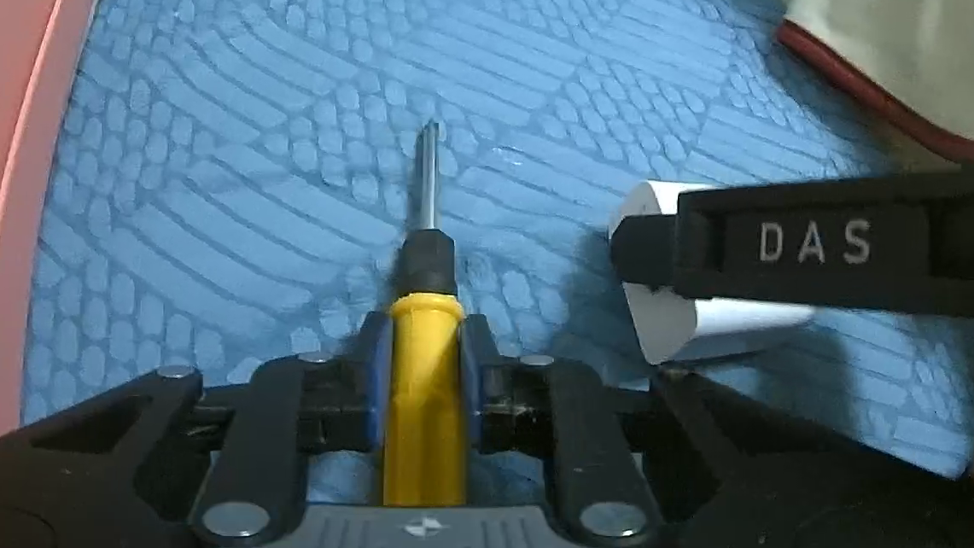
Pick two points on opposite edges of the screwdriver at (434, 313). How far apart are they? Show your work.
Physical span: about 1.7 cm
Edge pixels: (388, 312), (463, 315)
Span in the image = sqrt((463 - 388)^2 + (315 - 312)^2) = 75 px
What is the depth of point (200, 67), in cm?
23.1
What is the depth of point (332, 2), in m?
0.27
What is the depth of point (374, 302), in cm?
18.2
